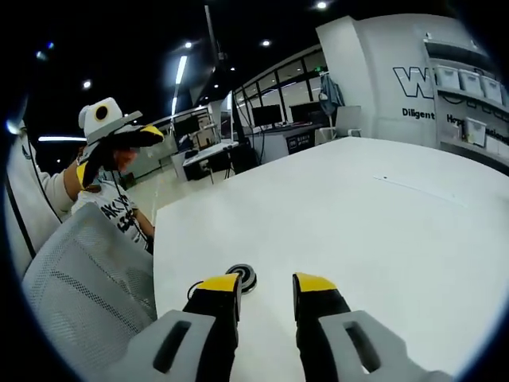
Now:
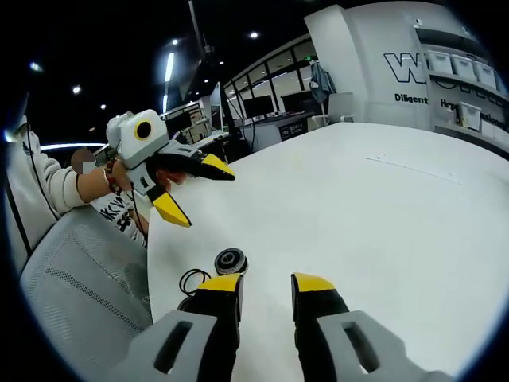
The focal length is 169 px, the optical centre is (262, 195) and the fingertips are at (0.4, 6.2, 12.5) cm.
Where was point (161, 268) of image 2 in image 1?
[168, 277]
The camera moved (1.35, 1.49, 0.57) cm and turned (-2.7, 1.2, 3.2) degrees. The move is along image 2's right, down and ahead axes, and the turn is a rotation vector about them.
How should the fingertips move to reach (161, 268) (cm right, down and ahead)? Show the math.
Match in image 1: (168, 277)
Lens distortion: too large to triangulate
Depth by eye ~ 23.1 cm
Right of the camera ~ -17.3 cm
Down from the camera ~ 12.4 cm
From the fingertips = (right, down, depth) - fingertips = (-17.3, 12.4, 23.1) - (0.4, 6.2, 12.5) = (-17.7, 6.2, 10.6) cm
Is that point where the fingertips would close? no
